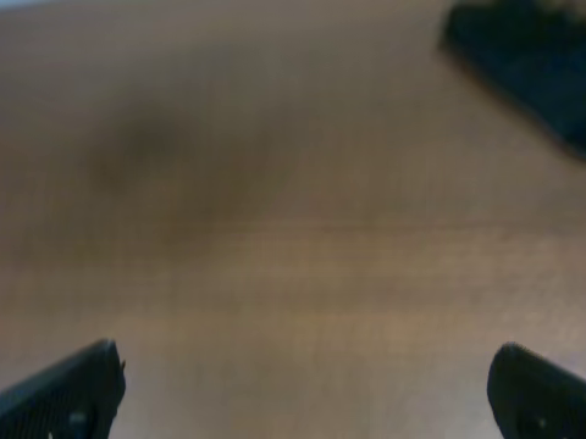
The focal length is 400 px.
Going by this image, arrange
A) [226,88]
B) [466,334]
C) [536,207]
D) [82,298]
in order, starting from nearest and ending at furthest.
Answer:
[466,334] → [536,207] → [82,298] → [226,88]

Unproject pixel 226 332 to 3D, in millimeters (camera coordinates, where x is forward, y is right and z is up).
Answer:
(363, -60, -103)

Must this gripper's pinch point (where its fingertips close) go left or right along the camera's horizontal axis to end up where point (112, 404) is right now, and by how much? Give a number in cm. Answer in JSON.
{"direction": "left", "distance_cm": 4.5}

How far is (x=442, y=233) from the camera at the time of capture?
0.359m

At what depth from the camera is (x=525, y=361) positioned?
0.264 feet

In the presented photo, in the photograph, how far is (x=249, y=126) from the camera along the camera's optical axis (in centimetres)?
44.9

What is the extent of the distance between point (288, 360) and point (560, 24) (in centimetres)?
43.8

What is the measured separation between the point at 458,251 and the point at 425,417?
0.141 meters

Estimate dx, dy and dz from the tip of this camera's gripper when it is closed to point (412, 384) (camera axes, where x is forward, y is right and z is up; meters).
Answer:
(0.222, 0.094, -0.099)

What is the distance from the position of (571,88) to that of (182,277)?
42.2 centimetres

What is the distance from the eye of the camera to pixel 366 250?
0.367m

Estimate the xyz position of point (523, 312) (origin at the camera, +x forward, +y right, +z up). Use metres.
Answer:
(0.320, 0.191, -0.077)

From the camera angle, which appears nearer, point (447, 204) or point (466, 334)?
point (466, 334)

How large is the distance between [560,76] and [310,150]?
0.259 metres

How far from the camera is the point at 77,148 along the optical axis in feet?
1.596

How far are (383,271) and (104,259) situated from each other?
11.25 inches

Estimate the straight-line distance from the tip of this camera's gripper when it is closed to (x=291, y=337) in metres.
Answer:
0.265

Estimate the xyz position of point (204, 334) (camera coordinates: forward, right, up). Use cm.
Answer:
(36.6, -8.1, -10.6)

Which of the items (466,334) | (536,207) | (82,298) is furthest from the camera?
(82,298)

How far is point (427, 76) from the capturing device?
0.429 metres

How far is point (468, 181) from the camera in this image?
0.373 m

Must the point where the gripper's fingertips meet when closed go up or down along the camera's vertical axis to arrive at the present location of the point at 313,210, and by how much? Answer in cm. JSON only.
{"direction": "up", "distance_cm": 4.4}

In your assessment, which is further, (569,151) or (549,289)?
(569,151)

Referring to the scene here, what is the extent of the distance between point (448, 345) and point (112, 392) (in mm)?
293

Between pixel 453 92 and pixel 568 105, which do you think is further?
pixel 453 92

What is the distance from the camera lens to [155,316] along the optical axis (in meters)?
0.382

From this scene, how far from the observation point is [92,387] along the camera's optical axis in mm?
83
